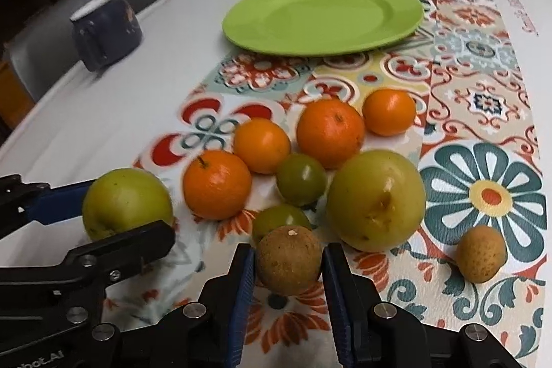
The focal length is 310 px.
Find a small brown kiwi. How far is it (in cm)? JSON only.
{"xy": [288, 254], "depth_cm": 10.6}
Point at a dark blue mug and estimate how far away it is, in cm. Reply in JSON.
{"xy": [107, 28], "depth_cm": 31.2}
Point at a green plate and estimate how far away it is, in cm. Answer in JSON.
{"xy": [324, 14], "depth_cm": 31.5}
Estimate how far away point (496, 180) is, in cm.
16.3
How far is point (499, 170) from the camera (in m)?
0.166
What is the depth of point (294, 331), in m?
0.132
